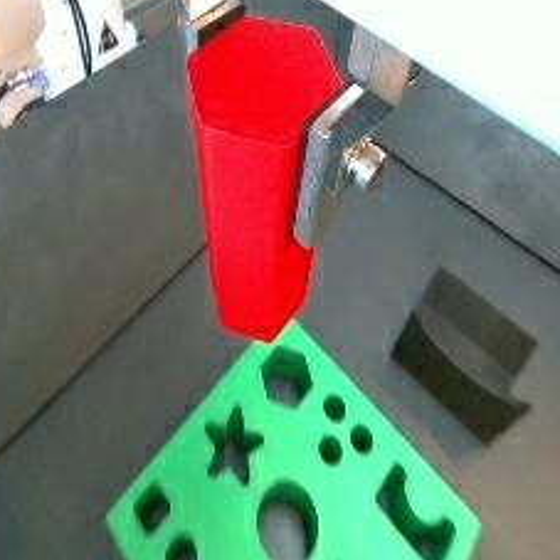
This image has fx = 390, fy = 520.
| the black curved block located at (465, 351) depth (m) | 0.460 |
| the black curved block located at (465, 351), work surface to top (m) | 0.065 |
